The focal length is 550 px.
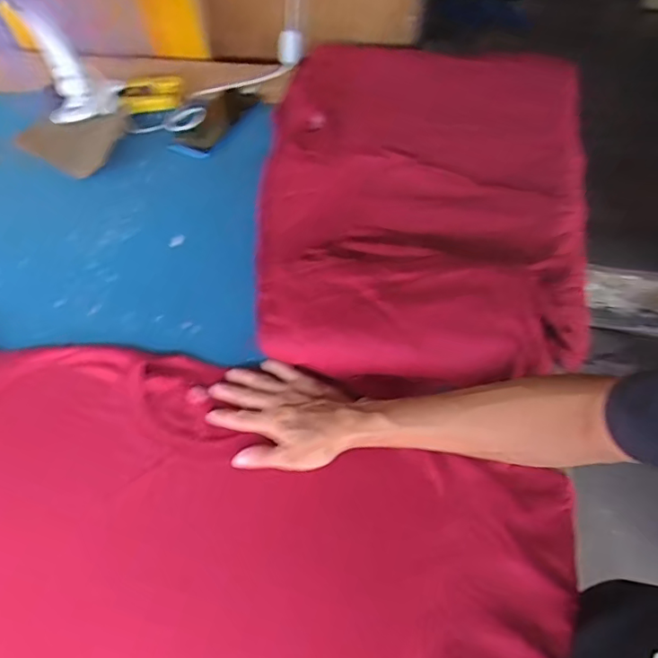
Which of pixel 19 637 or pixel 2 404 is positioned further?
pixel 2 404

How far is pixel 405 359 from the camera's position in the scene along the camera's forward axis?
57.4cm

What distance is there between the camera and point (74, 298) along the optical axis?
28.46 inches

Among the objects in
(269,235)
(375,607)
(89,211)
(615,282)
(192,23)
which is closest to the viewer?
(375,607)

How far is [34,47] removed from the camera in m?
0.782

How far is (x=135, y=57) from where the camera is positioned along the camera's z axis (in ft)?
3.324

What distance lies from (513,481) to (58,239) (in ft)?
2.246

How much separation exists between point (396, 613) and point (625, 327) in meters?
1.369

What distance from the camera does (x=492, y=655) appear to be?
469mm

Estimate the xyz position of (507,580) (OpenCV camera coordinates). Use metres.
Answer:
(0.166, 0.234, 0.504)

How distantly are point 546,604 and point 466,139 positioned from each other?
0.581 metres

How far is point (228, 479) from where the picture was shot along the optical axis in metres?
0.567

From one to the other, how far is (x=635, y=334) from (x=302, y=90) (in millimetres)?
1269

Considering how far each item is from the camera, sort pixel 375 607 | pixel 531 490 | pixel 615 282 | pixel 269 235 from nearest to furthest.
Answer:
pixel 375 607, pixel 531 490, pixel 269 235, pixel 615 282

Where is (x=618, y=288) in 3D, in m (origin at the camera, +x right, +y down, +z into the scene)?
(0.761, -0.105, 1.445)

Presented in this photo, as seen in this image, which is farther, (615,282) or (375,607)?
(615,282)

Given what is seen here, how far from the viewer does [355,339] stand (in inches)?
22.81

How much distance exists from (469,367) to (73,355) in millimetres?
467

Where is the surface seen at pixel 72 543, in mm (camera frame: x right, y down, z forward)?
(-260, 217, 545)

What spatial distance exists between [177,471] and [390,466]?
223mm

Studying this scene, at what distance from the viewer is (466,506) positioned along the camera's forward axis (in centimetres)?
53.8

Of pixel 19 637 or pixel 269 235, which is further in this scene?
pixel 269 235

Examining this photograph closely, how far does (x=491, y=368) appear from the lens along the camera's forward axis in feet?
1.815
